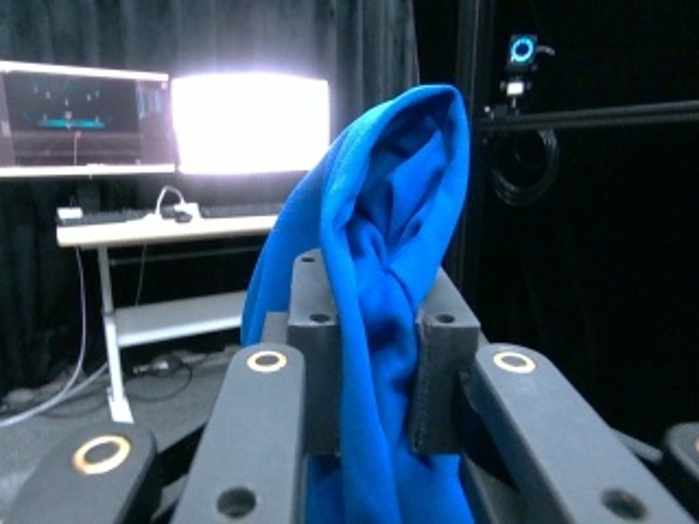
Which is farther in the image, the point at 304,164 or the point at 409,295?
the point at 304,164

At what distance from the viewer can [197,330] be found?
1869mm

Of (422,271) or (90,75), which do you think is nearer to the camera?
(422,271)

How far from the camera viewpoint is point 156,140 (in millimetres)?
1641

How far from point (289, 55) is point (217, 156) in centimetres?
64.3

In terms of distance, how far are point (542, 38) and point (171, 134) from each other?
4.024 feet

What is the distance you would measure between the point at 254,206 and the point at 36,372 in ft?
3.551

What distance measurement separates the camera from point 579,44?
123.2cm

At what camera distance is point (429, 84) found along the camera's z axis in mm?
1439

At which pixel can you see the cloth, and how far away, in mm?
(387, 249), 97 mm

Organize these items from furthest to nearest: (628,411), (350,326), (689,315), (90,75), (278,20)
(278,20)
(90,75)
(628,411)
(689,315)
(350,326)

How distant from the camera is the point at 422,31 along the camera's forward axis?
1395mm

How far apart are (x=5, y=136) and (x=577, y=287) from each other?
1.750 metres

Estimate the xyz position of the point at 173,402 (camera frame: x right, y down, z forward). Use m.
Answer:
(-0.685, 0.548, 1.792)

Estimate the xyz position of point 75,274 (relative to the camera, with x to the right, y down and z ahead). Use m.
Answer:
(-1.067, 0.047, 1.765)

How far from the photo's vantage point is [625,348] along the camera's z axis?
1.253 meters

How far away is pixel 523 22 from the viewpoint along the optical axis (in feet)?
4.387

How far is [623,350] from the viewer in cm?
125.8
